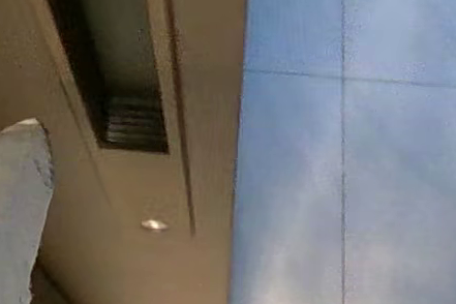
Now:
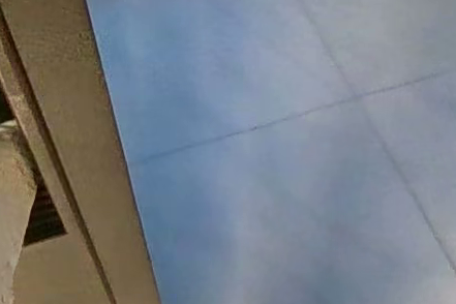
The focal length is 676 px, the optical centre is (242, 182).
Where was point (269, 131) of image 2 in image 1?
out of view
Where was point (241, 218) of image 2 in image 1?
out of view
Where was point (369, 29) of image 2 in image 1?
out of view
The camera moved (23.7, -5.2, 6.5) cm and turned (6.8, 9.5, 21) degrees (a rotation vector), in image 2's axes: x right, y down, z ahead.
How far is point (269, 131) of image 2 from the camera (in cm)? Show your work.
Same point in image 1: out of view, so can't triangulate
Depth: about 142.6 cm
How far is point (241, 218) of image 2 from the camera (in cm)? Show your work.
Same point in image 1: out of view, so can't triangulate
Depth: about 132.1 cm
